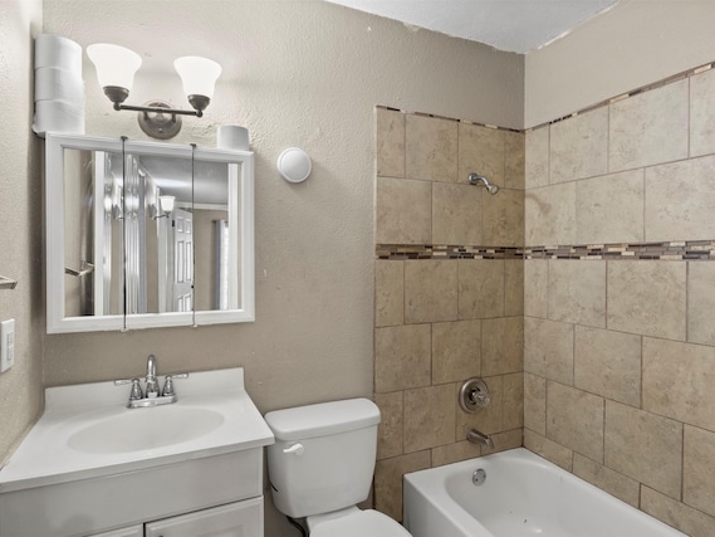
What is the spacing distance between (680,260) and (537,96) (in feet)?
3.48

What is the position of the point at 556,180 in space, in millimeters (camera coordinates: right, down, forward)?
(935, -414, 2085)

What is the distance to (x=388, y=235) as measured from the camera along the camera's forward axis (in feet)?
6.36

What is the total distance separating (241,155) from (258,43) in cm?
47

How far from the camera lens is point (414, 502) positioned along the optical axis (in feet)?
6.22

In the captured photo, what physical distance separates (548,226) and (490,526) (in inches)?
55.6

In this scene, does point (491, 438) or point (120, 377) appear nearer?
point (120, 377)

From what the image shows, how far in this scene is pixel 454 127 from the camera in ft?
6.82

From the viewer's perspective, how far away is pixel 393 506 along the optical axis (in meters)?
1.97

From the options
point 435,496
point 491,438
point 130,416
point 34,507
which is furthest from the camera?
point 491,438

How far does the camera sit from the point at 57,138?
1.41 meters

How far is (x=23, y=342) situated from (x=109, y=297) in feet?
0.92

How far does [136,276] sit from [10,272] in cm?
38

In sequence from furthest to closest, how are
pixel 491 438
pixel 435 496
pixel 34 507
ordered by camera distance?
pixel 491 438
pixel 435 496
pixel 34 507

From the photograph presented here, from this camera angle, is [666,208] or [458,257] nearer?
[666,208]

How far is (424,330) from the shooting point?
6.61ft

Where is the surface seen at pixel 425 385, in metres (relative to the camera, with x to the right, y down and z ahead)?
(0.31, 0.54, 2.03)

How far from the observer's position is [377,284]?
1930mm

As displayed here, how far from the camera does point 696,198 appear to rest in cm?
154

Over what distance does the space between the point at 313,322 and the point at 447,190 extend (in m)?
0.87

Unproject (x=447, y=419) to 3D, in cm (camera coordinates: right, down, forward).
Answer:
(43, 71, 209)

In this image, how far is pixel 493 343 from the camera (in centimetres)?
219

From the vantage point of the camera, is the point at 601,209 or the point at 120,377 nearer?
the point at 120,377
